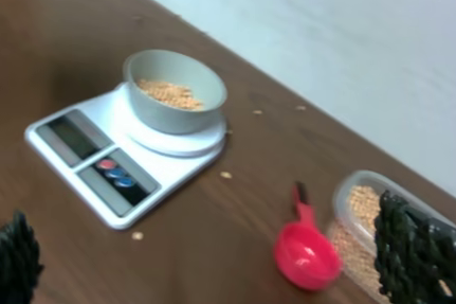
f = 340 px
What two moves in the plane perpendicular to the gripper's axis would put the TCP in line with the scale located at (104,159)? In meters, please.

0.097 meters to the left / 0.117 meters down.

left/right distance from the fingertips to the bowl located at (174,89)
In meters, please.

0.030 meters to the left.

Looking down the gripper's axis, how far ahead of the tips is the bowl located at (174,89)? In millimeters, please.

About 346 millimeters.

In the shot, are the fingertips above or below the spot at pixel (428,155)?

Below.

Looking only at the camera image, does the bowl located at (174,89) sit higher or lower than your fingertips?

Higher.

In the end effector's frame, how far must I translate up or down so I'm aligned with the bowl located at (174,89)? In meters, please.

0.080 meters down.

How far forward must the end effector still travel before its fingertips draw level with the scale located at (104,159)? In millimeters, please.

About 235 millimeters.

